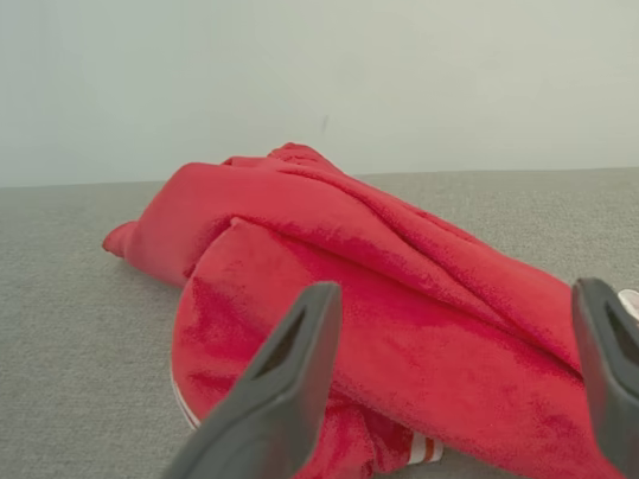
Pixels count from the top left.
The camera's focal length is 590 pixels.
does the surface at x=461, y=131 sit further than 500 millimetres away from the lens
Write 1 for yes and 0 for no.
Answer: 1
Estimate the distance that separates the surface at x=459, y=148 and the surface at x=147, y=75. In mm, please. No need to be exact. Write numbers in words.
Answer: Three hundred forty-eight millimetres.
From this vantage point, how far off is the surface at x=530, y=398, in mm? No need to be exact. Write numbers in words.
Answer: One hundred ninety-seven millimetres.
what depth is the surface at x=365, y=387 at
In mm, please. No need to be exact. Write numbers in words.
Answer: Two hundred thirteen millimetres.
